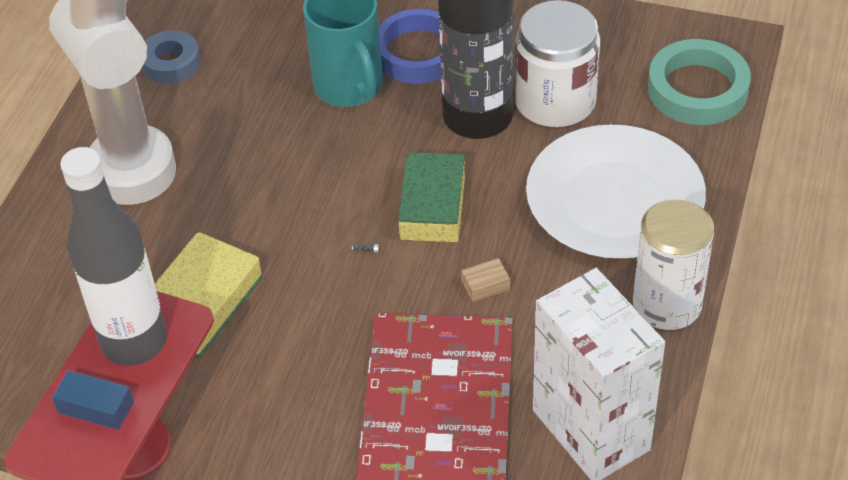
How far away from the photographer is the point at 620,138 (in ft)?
5.412

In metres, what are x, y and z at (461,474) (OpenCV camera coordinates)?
(0.033, 0.208, 1.402)

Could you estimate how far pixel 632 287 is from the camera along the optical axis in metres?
1.541

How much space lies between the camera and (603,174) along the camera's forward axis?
163.2 cm

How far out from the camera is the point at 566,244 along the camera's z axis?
61.19 inches

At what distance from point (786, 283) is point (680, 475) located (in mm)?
1112

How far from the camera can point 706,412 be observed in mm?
2309

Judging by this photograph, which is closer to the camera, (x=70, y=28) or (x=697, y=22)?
(x=70, y=28)

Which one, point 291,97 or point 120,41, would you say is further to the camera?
point 291,97

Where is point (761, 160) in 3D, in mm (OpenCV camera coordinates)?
(561, -132, 2623)

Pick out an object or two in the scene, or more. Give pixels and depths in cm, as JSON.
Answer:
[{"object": "plate", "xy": [608, 186], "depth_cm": 162.1}, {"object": "block", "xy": [93, 400], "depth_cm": 132.8}]

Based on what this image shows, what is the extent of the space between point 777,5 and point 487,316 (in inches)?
60.73

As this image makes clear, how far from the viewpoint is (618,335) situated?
1.299m

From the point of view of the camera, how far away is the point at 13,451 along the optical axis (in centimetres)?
132.6

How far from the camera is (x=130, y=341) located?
4.435 feet

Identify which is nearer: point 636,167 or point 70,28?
point 70,28

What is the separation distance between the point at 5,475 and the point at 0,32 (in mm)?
961

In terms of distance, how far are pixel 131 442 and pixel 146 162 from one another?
0.390 m
